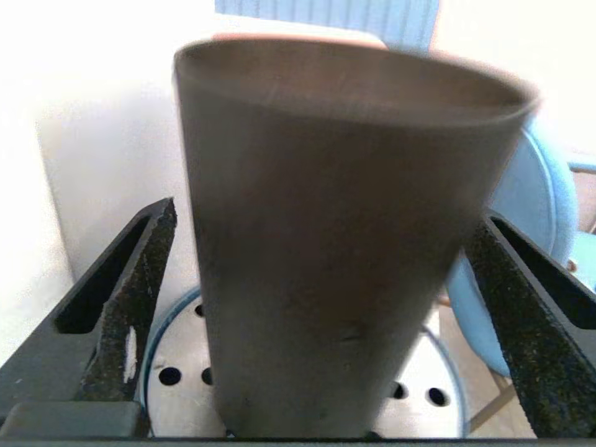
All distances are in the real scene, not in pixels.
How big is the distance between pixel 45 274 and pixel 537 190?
2.120 feet

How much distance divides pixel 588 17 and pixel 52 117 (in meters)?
1.21

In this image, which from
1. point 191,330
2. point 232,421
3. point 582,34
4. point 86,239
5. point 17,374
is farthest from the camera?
point 582,34

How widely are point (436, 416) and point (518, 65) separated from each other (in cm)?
109.3

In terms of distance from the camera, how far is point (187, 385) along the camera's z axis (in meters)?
0.16

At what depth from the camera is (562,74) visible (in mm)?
1021

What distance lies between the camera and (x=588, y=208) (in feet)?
3.80

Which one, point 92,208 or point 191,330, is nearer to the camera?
point 92,208

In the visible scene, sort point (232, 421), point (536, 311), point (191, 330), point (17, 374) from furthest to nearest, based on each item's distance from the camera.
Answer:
point (191, 330) → point (232, 421) → point (536, 311) → point (17, 374)

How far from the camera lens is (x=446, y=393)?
6.66 inches

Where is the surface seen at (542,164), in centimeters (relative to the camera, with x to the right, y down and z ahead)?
(34.4, -8.3, 58.3)

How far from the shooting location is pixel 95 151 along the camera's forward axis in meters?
0.11

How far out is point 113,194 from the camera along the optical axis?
0.12m

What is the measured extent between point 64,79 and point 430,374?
0.17 metres

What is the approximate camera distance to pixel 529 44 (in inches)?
39.16

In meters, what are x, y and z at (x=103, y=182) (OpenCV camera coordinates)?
(-0.057, -0.012, 0.116)

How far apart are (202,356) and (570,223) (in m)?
0.58

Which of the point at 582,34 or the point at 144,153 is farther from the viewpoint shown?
the point at 582,34

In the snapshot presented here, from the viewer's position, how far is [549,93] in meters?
1.05

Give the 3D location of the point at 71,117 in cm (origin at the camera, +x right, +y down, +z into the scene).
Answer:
(-5.8, -2.7, 10.1)

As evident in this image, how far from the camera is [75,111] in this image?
0.10 meters

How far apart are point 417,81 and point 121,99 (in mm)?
85

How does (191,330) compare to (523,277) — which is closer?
(523,277)
